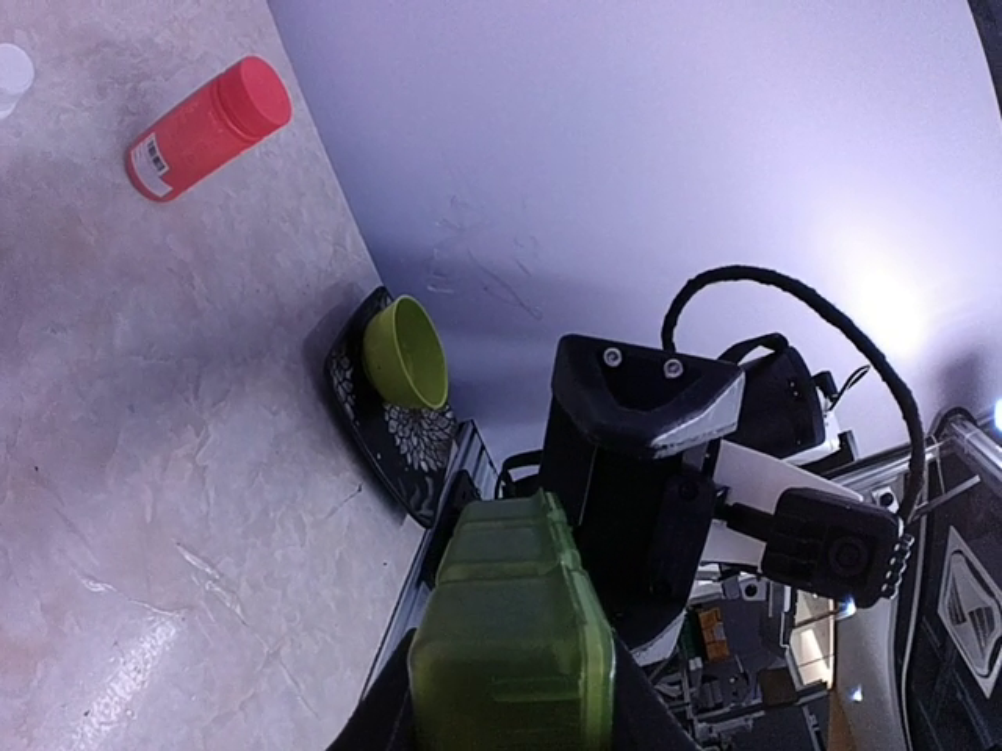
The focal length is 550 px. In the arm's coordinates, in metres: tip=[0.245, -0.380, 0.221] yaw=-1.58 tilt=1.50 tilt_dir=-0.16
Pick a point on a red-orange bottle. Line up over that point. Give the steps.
Red-orange bottle: pixel (241, 105)
Going straight down, the gripper lands at: (29, 675)
Offset right in the picture ≈ -0.120 m (measured parallel to the ground, though from here the point appears right of the landing spot)
Offset up in the picture ≈ 0.258 m
Picture right, in the arm's axes = (cos(yaw), sin(yaw)) = (cos(-1.58), sin(-1.58)) = (-0.009, -1.000)
Picture up, in the arm's axes = (-sin(yaw), cos(yaw)) = (1.000, -0.009)
Move = offset right × picture right + offset up × picture up = -0.120 × (-0.009, -1.000) + 0.258 × (1.000, -0.009) = (0.259, 0.118) m
New position = tip + move = (0.245, -0.380) + (0.259, 0.118) = (0.504, -0.262) m
Distance to move = √(0.259² + 0.118²) = 0.285 m
Lined up already (within 0.02 m)? 0.285 ≥ 0.02, so no
